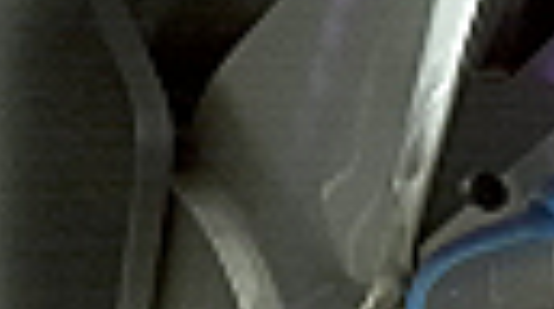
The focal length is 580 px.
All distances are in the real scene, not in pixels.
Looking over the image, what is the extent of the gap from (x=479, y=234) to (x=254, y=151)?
0.203 feet

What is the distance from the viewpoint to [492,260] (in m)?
0.183

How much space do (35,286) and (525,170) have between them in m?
0.136

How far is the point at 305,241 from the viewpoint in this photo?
0.143 m

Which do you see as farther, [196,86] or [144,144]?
[196,86]

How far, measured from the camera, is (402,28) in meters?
0.130

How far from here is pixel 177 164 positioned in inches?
6.50

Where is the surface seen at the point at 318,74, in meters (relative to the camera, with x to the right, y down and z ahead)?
(0.010, -0.020, 0.141)

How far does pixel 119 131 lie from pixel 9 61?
37 millimetres

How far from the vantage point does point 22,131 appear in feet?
0.522

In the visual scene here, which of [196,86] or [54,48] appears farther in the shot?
[196,86]

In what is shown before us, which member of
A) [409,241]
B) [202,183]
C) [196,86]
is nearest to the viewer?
[409,241]

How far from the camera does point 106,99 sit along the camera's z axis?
15.1cm

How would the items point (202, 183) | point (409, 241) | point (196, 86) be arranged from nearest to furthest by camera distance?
point (409, 241) < point (202, 183) < point (196, 86)

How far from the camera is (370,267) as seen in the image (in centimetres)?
13.4

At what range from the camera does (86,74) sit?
0.501ft

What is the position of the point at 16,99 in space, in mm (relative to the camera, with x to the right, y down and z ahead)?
(-72, -15, 157)

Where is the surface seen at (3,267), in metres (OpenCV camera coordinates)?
(-0.079, 0.033, 0.169)

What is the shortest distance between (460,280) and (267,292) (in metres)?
0.062

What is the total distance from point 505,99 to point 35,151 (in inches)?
4.80

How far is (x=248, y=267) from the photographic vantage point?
0.488 ft

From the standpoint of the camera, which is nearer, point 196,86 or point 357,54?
point 357,54

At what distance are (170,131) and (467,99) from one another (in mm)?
75
